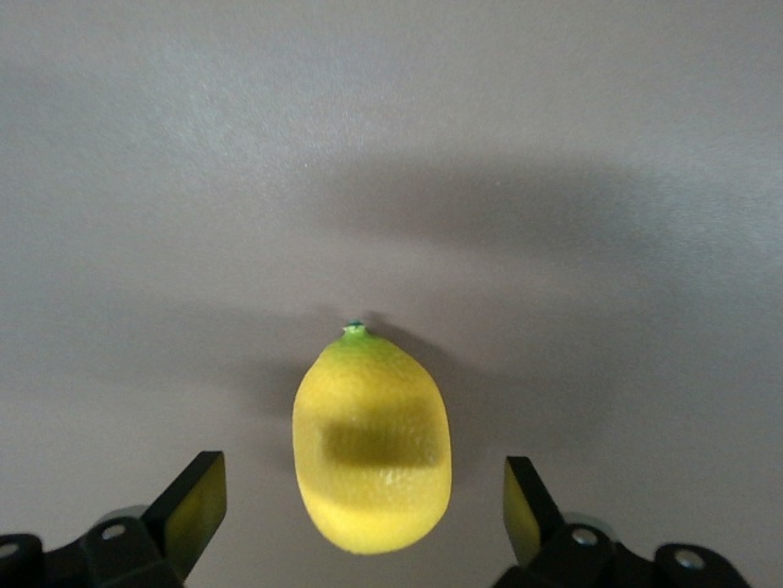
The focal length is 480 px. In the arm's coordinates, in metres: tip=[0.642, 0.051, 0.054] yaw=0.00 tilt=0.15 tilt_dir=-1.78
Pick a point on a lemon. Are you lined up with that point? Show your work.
Lemon: pixel (372, 445)
Spot straight below the gripper: (365, 478)
Offset right in the image: about 0.003 m
Offset up in the image: about 0.013 m
Image right, in the arm's axes = (cos(yaw), sin(yaw)) = (cos(0.00), sin(0.00)) = (1.000, 0.000)
Image up, in the arm's axes = (-sin(yaw), cos(yaw)) = (0.000, 1.000)
Move = offset right * image right + offset up * image up = 0.003 * (1.000, 0.000) + 0.013 * (0.000, 1.000) = (0.003, 0.013) m
Goal = tip + move = (0.642, 0.051) + (0.003, 0.013) = (0.645, 0.064) m
Length of the move = sqrt(0.003^2 + 0.013^2) = 0.013 m
Lined up (within 0.02 m)? 0.013 < 0.02, so yes
